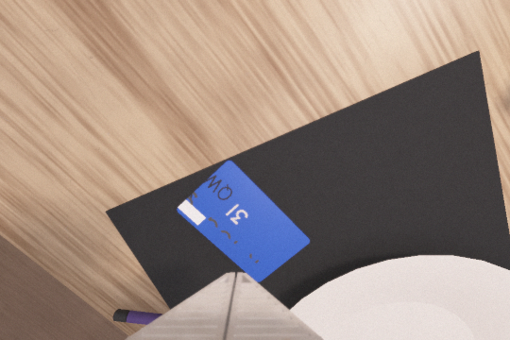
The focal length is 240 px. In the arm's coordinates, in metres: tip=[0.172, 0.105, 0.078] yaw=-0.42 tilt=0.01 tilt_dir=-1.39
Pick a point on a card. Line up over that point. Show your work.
Card: at (243, 222)
Going straight down, the gripper lands at: (243, 214)
Error right in the image ≈ 0.000 m
Error up in the image ≈ -0.007 m
Image right, in the arm's axes = (cos(yaw), sin(yaw)) = (cos(-0.42), sin(-0.42)) = (0.913, -0.408)
Image up, in the arm's axes = (-sin(yaw), cos(yaw)) = (0.408, 0.913)
Move = error right × image right + error up × image up = 0.000 × (0.913, -0.408) + (-0.007) × (0.408, 0.913) = (-0.003, -0.006) m
Target = tip + move = (0.172, 0.105) + (-0.003, -0.006) = (0.169, 0.099) m
Length of the move = √((-0.003)² + (-0.006)²) = 0.007 m
Lined up before the move (within 0.02 m)? 0.007 < 0.02, so yes
